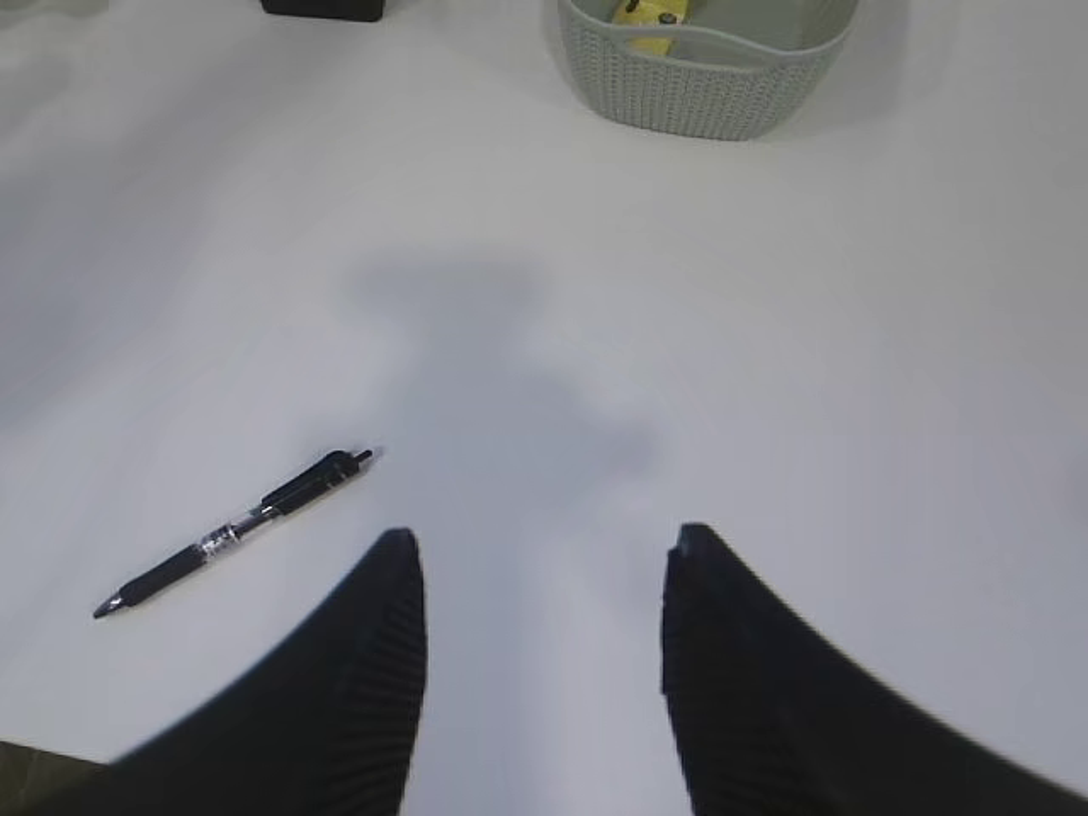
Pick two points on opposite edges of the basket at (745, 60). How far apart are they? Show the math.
True span ≈ 13.2 cm
Edge pixels: (572, 70), (825, 70)
Span in pixels = 825 - 572 = 253 px
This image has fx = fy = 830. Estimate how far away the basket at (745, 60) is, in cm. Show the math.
Depth = focal length × true span / span in pixels = 830 × 13.2 / 253 = 43.3 cm
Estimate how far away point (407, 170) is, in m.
0.483
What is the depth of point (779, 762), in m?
0.072
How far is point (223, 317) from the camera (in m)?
0.456
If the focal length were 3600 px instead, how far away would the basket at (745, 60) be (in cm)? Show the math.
Depth = focal length × true span / span in pixels = 3600 × 13.2 / 253 = 187.8 cm
